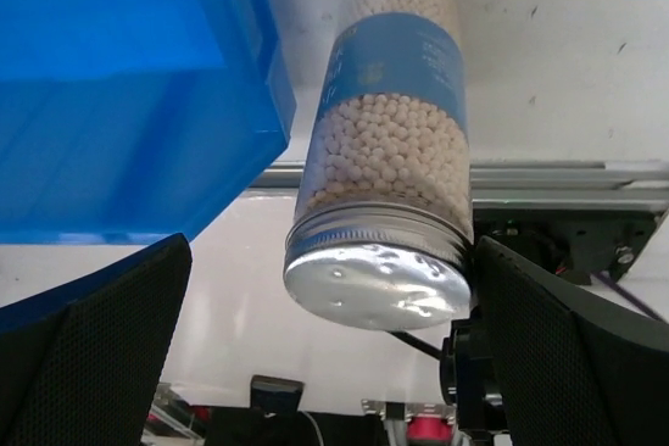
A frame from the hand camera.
find the forward offset of the silver-capped bottle located at (386, 137) from the fingertips along the tool axis
[A] 2.4 cm
[B] 1.1 cm
[C] 5.3 cm
[D] 11.6 cm
Answer: A
Tell me whether the silver-capped bottle located at (386, 137) is left or right of the end effector.
[A] left
[B] right
Answer: B
